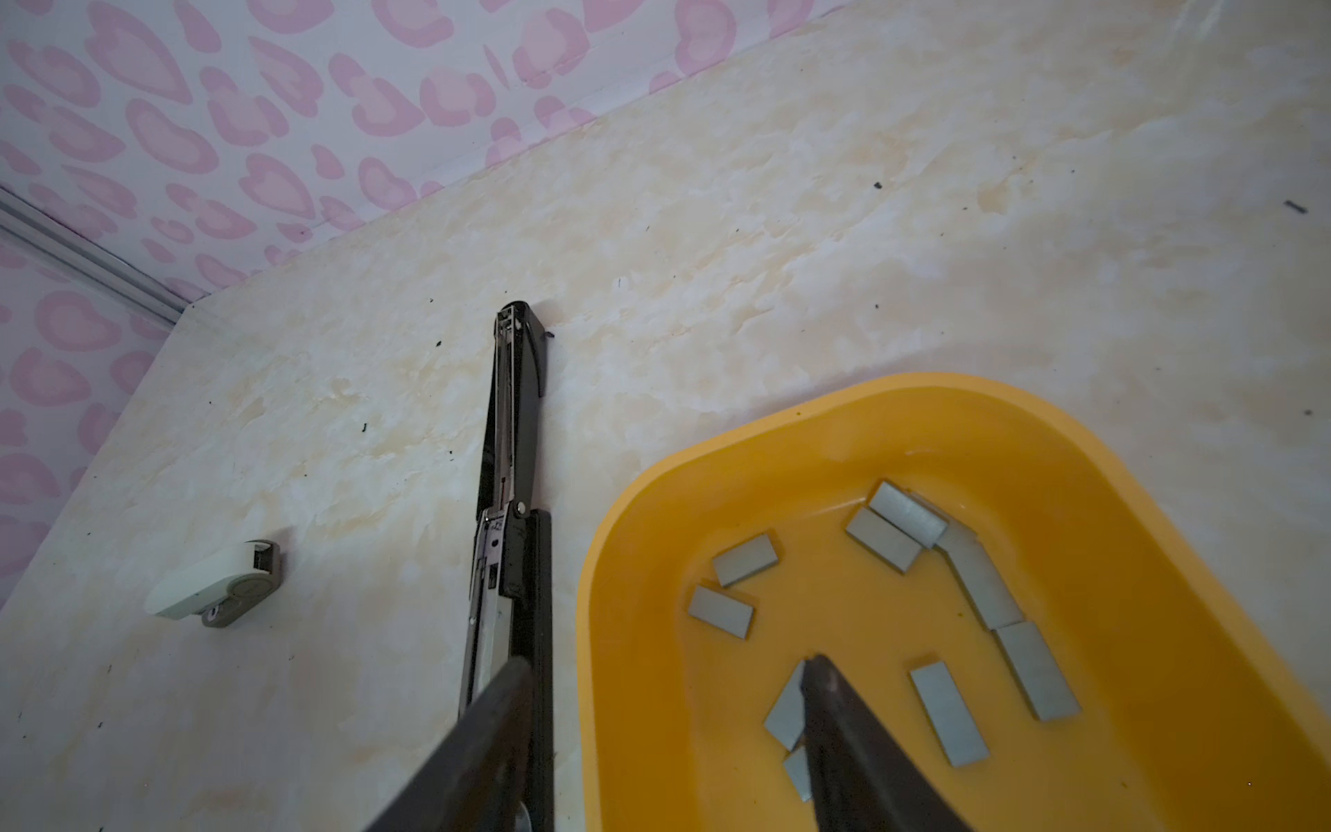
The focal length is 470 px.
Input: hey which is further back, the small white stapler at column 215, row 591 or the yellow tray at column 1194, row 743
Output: The small white stapler.
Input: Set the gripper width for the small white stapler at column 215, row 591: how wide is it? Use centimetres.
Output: Approximately 4.5 cm.
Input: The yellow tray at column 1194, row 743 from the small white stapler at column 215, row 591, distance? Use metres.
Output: Approximately 0.458 m.
